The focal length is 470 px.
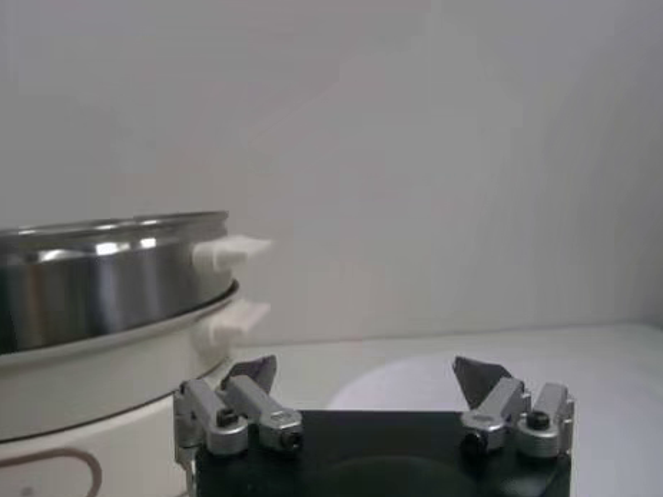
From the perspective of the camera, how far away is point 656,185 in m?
0.671

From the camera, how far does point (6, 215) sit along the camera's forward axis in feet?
2.492

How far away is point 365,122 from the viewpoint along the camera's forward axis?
69.1cm

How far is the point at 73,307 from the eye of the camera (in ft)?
0.994

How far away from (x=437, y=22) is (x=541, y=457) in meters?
0.656

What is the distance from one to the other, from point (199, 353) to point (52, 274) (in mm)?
125

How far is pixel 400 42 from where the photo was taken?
67.1cm

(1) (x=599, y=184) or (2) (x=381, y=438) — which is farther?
(1) (x=599, y=184)

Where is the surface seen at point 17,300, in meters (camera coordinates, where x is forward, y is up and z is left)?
(0.290, -0.032, 0.192)

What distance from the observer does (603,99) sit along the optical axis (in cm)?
65.8

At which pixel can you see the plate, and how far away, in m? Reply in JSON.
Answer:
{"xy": [626, 404], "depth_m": 0.446}

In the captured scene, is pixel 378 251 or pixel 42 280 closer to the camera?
pixel 42 280

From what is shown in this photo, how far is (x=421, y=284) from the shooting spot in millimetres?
716

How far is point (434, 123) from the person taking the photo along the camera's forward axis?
682mm

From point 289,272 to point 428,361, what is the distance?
272mm

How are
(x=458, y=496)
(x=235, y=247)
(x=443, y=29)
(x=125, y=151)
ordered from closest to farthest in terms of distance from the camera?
(x=458, y=496) < (x=235, y=247) < (x=443, y=29) < (x=125, y=151)

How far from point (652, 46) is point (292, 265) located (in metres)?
0.603

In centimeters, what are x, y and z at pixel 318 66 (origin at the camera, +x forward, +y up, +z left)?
(68.7, 26.5, 1.8)
